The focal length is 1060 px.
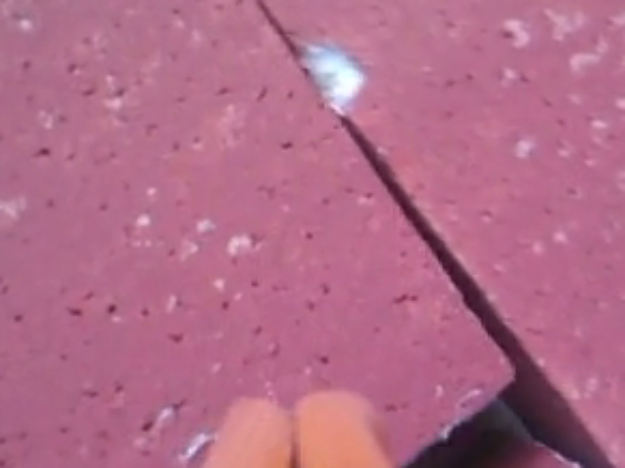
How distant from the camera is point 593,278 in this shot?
19.6 cm

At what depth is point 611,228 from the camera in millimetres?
196

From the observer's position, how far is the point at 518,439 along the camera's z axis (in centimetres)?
21.5

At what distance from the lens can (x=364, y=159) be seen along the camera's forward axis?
0.619 ft

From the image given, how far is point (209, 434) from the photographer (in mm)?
184

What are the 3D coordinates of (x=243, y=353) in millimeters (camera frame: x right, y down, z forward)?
(-12, 21, 185)

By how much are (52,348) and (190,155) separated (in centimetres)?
4.0

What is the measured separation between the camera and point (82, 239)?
0.180 m

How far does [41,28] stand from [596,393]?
0.118m

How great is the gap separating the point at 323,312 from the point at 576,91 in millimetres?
62

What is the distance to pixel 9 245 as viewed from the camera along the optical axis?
178mm

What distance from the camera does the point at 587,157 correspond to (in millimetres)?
196

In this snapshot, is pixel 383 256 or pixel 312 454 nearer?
pixel 312 454

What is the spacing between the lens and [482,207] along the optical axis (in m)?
0.192

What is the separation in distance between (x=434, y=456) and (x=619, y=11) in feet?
0.311

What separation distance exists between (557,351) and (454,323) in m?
0.020

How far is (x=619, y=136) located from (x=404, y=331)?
0.178ft

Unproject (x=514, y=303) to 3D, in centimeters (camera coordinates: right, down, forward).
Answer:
(3.7, 1.3, 19.3)

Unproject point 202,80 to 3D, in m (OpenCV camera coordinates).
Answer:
(-0.019, -0.027, 0.184)

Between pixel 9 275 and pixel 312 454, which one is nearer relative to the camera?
pixel 312 454
